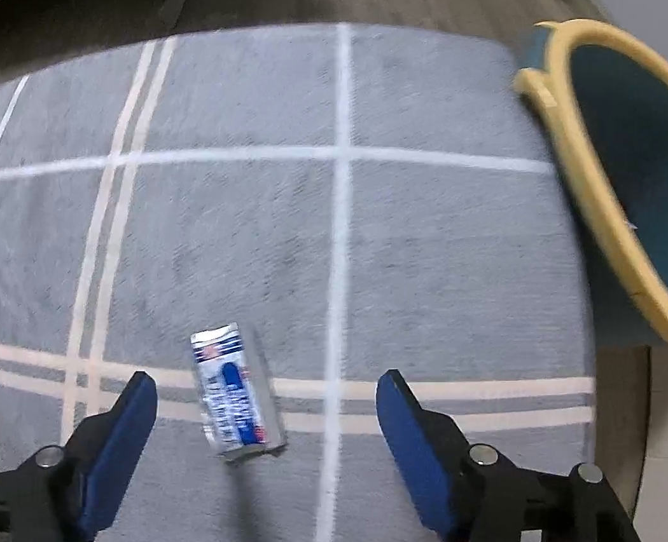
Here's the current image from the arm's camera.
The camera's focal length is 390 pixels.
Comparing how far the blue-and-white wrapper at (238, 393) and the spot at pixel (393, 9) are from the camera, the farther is the spot at pixel (393, 9).
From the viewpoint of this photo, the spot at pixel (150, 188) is 19 centimeters away.
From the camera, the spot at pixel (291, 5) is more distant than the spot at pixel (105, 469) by 49 centimeters.
